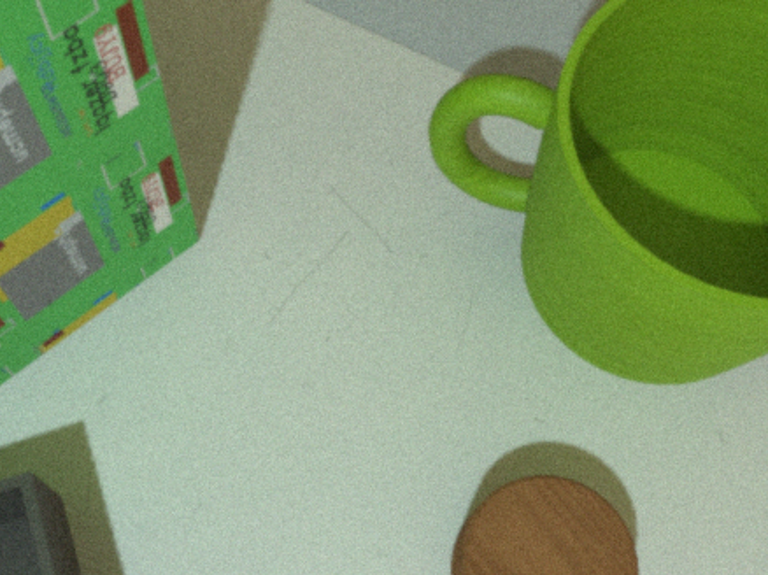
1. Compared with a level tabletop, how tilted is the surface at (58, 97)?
90°
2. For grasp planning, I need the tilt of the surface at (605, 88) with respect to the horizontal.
84°
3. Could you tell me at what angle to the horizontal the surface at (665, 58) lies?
85°
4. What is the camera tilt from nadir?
24°
